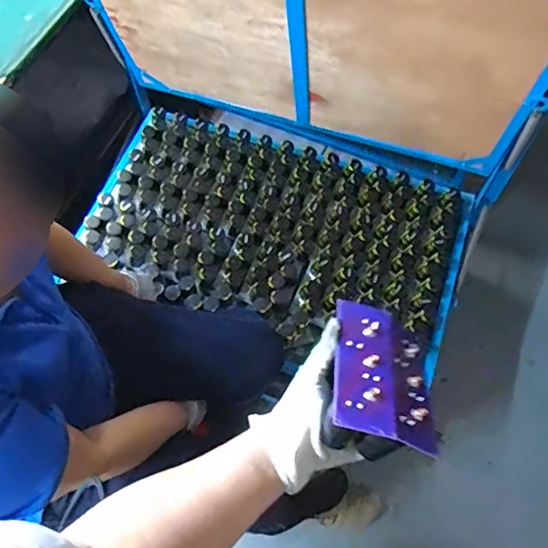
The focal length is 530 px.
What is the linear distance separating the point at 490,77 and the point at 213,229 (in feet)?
2.066

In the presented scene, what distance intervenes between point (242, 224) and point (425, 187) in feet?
1.417

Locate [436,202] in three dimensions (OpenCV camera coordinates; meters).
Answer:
(0.370, -0.164, 1.203)

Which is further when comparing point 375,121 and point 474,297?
point 474,297

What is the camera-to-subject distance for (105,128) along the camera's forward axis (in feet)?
5.156

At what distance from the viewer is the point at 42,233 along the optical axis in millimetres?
524

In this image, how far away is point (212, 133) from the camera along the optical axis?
4.266 ft

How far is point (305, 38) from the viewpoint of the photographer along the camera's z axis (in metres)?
0.943

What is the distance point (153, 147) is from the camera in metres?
1.295

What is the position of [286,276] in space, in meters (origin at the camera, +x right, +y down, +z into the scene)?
(0.027, 0.006, 1.123)

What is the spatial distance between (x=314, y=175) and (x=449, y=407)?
2.196 feet

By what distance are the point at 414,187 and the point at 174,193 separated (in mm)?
557

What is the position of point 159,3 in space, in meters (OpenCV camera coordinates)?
(-0.215, -0.509, 0.990)

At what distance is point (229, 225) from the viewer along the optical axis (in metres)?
1.195

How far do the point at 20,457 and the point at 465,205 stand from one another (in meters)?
1.025

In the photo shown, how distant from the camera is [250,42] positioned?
1.024 meters

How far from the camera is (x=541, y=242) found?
1.660 metres

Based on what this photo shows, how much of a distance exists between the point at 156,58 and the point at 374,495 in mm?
1104

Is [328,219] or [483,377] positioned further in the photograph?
[483,377]

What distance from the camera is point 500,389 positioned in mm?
1334

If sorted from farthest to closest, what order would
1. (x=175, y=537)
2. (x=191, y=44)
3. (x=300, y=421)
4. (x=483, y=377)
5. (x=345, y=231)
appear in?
(x=483, y=377) > (x=345, y=231) > (x=191, y=44) > (x=300, y=421) > (x=175, y=537)

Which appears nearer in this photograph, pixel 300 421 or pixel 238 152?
pixel 300 421

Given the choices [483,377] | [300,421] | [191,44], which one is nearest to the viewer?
[300,421]
